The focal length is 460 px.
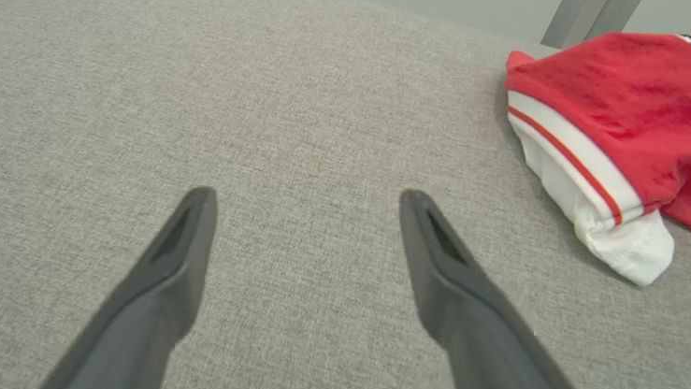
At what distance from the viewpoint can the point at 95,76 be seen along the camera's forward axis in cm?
25.3

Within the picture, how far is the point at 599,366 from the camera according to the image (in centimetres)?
18.9

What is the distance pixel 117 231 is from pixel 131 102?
90 mm

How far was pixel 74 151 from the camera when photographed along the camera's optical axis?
20.9 centimetres

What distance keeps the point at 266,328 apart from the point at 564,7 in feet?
2.290

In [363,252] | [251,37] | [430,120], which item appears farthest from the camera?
[251,37]

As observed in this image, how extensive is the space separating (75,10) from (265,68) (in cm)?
16.1

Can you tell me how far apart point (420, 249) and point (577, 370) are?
134mm

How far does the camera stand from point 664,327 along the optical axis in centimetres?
20.6

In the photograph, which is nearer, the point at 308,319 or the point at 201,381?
the point at 201,381

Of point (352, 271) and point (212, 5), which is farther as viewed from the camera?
point (212, 5)

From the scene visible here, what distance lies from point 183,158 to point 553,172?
0.184 m

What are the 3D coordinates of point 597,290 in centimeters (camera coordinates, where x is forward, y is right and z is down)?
(21.3, 11.0, 4.2)

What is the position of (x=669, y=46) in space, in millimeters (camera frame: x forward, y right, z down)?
(225, 153, -70)

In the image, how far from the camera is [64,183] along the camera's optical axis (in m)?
0.195

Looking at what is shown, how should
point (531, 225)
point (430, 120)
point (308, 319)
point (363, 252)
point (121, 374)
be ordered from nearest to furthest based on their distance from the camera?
point (121, 374), point (308, 319), point (363, 252), point (531, 225), point (430, 120)

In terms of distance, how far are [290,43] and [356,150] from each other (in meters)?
0.119

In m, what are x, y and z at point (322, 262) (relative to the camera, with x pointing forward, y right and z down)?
(0.195, -0.010, 0.029)

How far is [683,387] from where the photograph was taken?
0.190 meters

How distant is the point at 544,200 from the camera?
0.812ft

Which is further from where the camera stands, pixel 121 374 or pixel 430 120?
pixel 430 120

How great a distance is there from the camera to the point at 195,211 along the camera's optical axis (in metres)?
0.091

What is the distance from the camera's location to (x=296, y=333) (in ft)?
0.569
